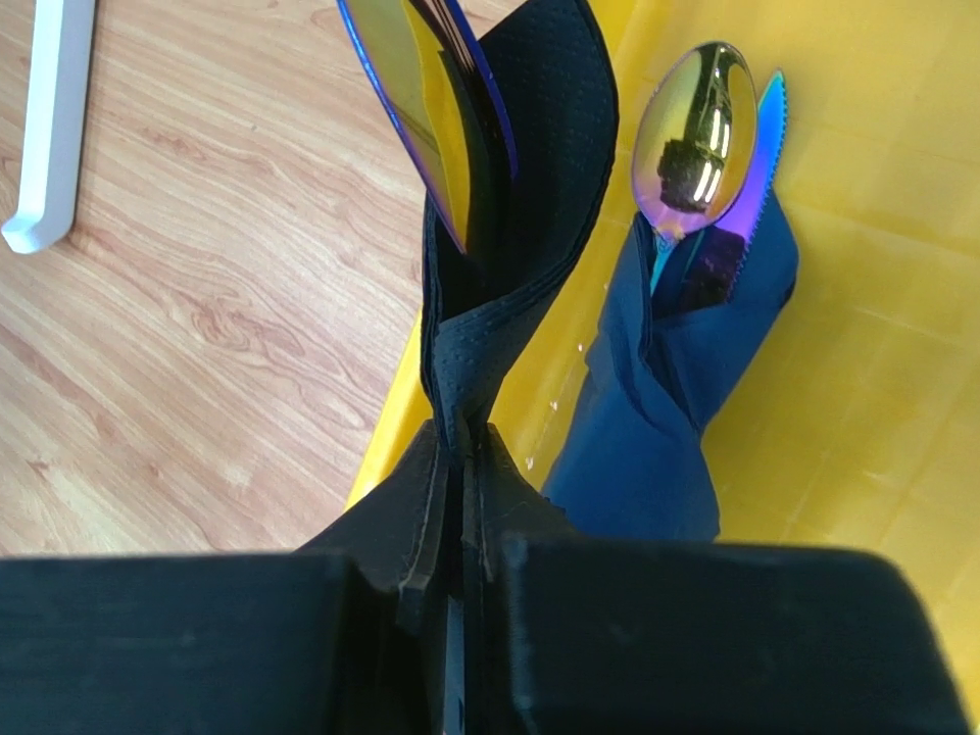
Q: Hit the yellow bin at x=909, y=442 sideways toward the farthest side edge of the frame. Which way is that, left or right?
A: Left
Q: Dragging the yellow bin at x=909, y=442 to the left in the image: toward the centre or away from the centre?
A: Toward the centre
